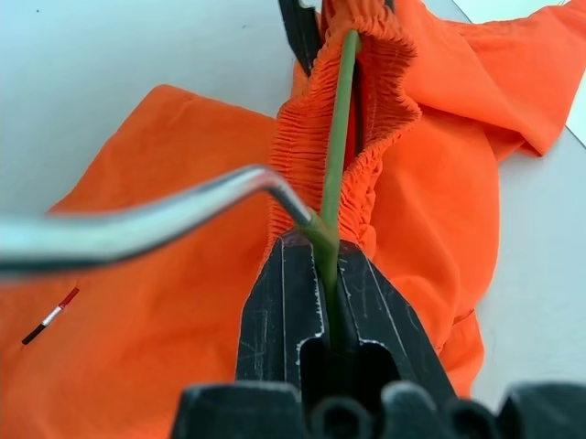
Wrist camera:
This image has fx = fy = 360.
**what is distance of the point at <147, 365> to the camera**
0.172m

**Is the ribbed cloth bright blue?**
No, the ribbed cloth is bright orange.

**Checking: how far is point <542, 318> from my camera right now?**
0.197m

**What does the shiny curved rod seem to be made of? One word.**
Metal

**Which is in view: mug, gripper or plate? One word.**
Gripper

